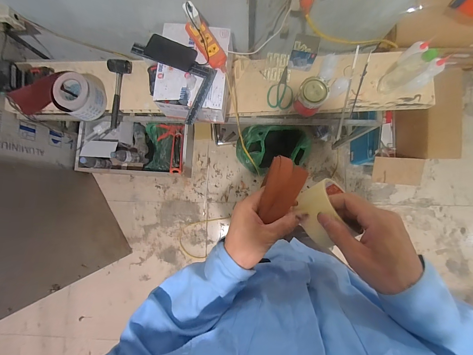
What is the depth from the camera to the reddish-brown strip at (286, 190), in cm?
29.8
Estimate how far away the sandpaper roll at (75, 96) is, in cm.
84.9
